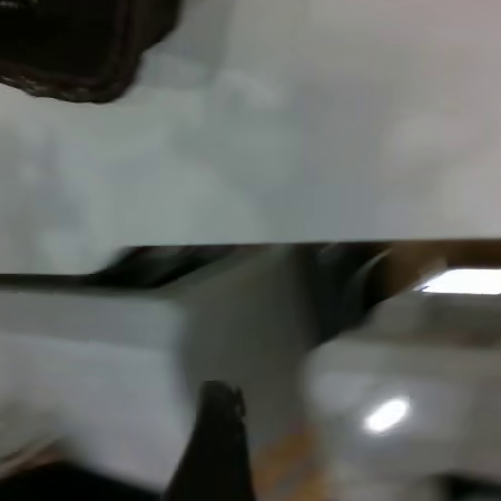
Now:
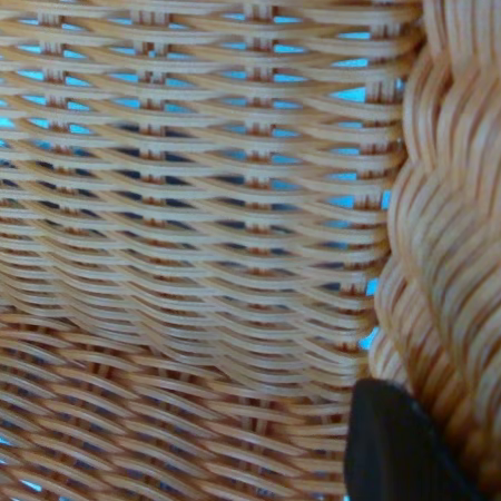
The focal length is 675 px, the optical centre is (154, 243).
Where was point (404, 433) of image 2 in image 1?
on the gripper
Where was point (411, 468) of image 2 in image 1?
on the gripper
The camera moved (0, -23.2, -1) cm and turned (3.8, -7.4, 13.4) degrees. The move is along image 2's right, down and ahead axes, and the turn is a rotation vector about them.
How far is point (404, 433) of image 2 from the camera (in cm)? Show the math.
Match in image 1: it moves with the camera, so can't triangulate
Estimated depth ≈ 10.1 cm
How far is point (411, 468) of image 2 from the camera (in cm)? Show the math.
Match in image 1: it moves with the camera, so can't triangulate
Estimated depth ≈ 9.3 cm
